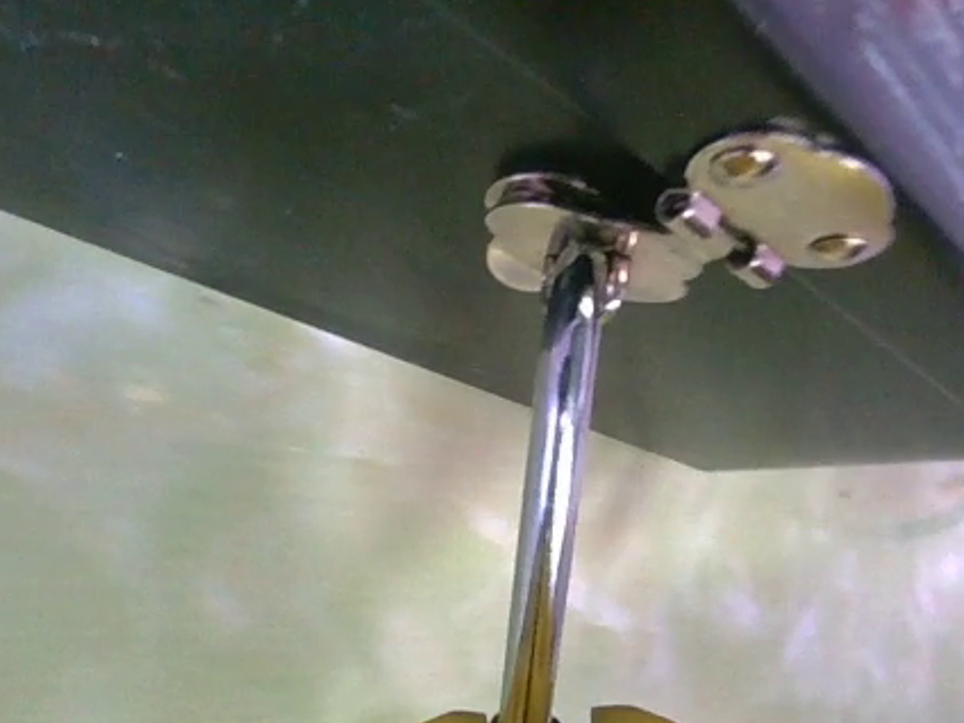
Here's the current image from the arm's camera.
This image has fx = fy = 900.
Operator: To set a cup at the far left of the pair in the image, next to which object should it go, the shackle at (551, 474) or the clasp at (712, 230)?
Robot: The shackle
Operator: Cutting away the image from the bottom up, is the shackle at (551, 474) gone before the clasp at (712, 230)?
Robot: Yes
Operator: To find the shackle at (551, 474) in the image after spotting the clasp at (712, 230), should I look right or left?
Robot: Left
